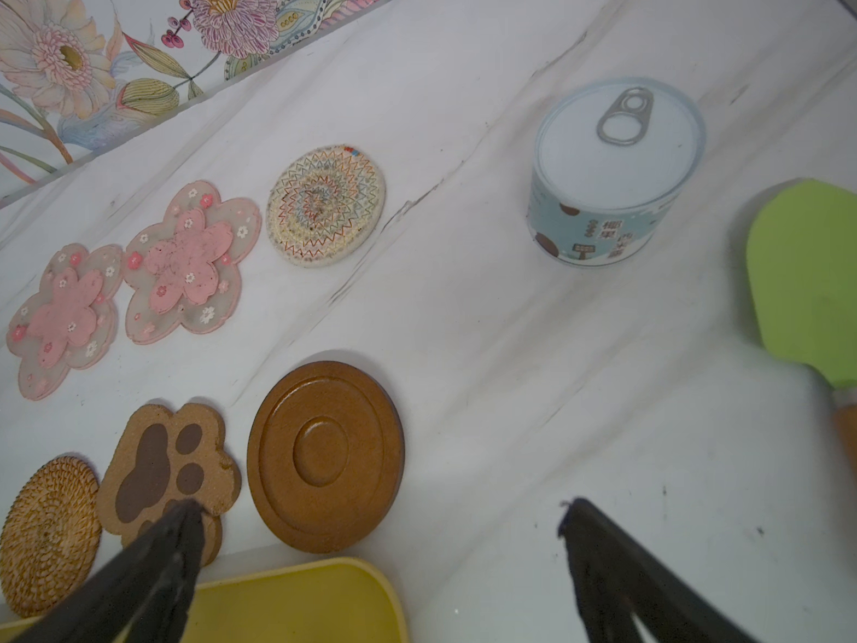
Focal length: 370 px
What vertical offset, in the gripper frame, lies between the pale woven coaster at [51, 529] and the gripper's approach axis? Tell me briefly.
7.6 in down relative to the gripper axis.

What vertical offset, in the gripper frame, lies between the white-blue jar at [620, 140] and the gripper's approach axis? Tell me briefly.
3.0 in up relative to the gripper axis.

Looking at the image, does the white-blue jar sit to the right of the end effector? Return a boolean.
True

How far is the paw coaster at [172, 461] from the end effector fingertips? Tell me briefly.
It measures 9.6 in.

Going 10 in along the direction the fingers point: short of the pale woven coaster at [51, 529] still? Return a boolean.
False

is the gripper right of the dark wooden coaster at [325, 447]
Return a boolean.
True

how far sideways is the pale woven coaster at [51, 529] from the tool tip
Tell me briefly.
Should be 10.2 in to the left.

